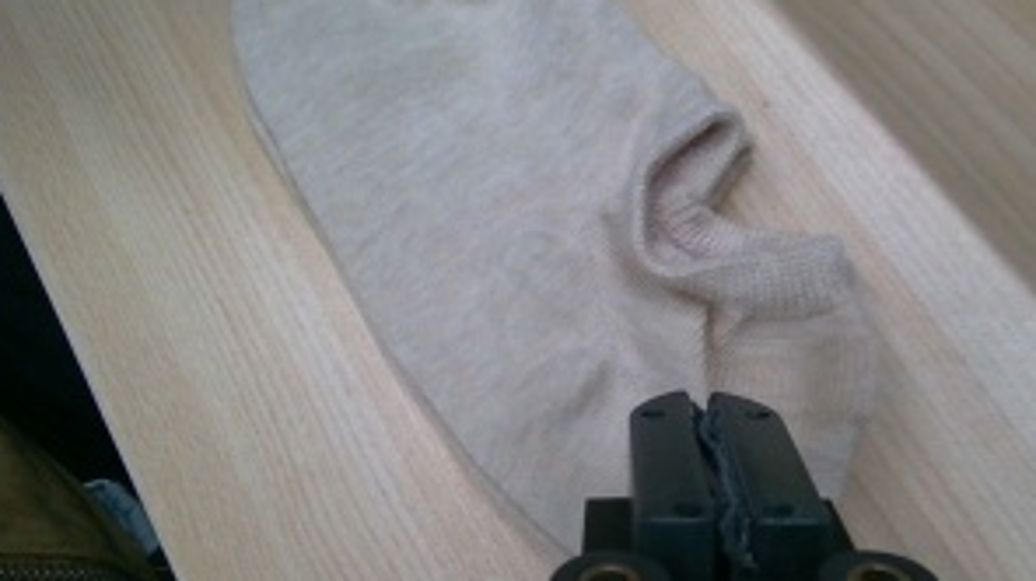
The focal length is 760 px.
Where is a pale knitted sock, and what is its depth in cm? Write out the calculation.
Position in the image: (505, 148)
Opposite edges: (389, 353), (713, 97)
Size in pixels = sqrt((713 - 389)^2 + (353 - 97)^2) = 413 px
Actual size: about 8.8 cm
Depth = focal length * actual size / size in pixels = 760 * 8.8 / 413 = 16.2 cm
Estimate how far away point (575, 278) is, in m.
0.16
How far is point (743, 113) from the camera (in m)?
0.16
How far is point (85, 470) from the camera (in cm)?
24.8
